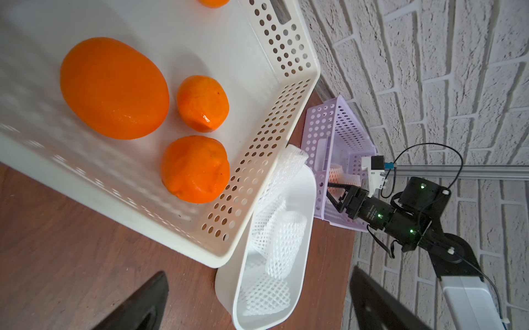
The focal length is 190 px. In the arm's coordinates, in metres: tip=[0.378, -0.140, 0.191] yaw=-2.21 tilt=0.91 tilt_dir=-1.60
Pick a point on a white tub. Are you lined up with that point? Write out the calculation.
White tub: pixel (226, 288)
Going straight down, the gripper lands at: (180, 232)
Gap right in the image ≈ 0.078 m
Gap up in the image ≈ -0.095 m
Image right, in the arm's axes = (cos(yaw), sin(yaw)) = (cos(-2.21), sin(-2.21)) = (-0.597, -0.803)
Image up, in the arm's axes = (-sin(yaw), cos(yaw)) = (0.803, -0.597)
Move = gap right × image right + gap up × image up = 0.078 × (-0.597, -0.803) + (-0.095) × (0.803, -0.597) = (-0.123, -0.006) m
Goal = tip + move = (0.378, -0.140) + (-0.123, -0.006) = (0.255, -0.146) m
Distance to move = √((-0.123)² + (-0.006)²) = 0.123 m
Lined up (within 0.02 m)? 0.123 ≥ 0.02, so no
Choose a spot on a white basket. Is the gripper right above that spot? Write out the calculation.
White basket: pixel (274, 114)
Going straight down, the gripper lands at: (180, 232)
Gap right in the image ≈ 0.174 m
Gap up in the image ≈ 0.138 m
Image right, in the arm's axes = (cos(yaw), sin(yaw)) = (cos(-2.21), sin(-2.21)) = (-0.597, -0.803)
Image up, in the arm's axes = (-sin(yaw), cos(yaw)) = (0.803, -0.597)
Move = gap right × image right + gap up × image up = 0.174 × (-0.597, -0.803) + 0.138 × (0.803, -0.597) = (0.007, -0.222) m
Goal = tip + move = (0.378, -0.140) + (0.007, -0.222) = (0.385, -0.362) m
Distance to move = √(0.007² + (-0.222)²) = 0.222 m
Lined up (within 0.02 m)? 0.222 ≥ 0.02, so no
